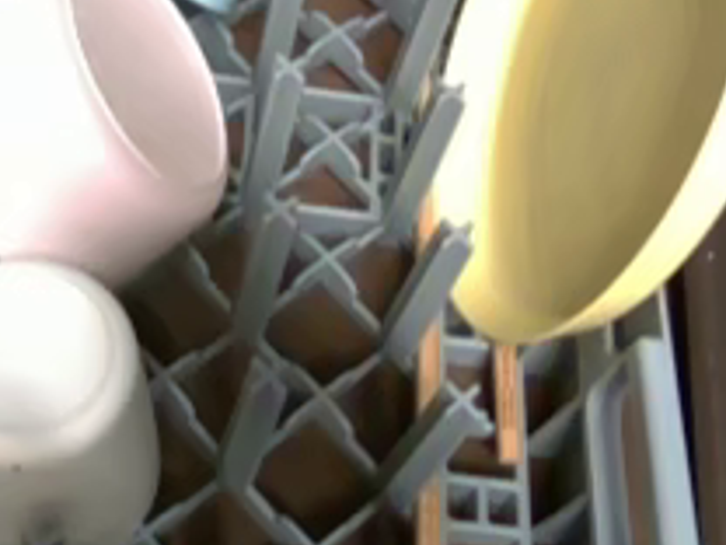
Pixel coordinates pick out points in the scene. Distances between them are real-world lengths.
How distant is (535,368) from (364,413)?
0.207 feet

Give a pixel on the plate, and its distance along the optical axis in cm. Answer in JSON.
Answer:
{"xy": [619, 61], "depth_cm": 37.6}

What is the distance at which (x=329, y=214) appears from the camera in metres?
0.427

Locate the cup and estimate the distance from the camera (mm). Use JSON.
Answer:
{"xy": [29, 407], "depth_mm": 269}

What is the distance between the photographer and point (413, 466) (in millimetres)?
350

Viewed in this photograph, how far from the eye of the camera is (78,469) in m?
0.277

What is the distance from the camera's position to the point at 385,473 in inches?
14.58

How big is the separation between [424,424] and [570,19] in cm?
16.6

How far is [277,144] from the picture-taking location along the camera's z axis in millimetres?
384

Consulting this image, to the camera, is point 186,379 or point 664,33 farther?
point 186,379

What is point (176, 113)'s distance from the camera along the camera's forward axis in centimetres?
34.8

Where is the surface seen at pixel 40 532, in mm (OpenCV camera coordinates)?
(-85, 68, 290)

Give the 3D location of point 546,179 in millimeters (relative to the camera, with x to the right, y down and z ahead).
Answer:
(62, -32, 403)

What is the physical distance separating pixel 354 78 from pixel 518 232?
104 millimetres

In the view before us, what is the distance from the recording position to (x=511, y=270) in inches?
15.68

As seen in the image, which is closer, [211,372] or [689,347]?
[211,372]

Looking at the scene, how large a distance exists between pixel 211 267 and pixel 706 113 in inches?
7.42

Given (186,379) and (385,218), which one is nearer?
(186,379)

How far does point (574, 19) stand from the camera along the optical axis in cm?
41.0
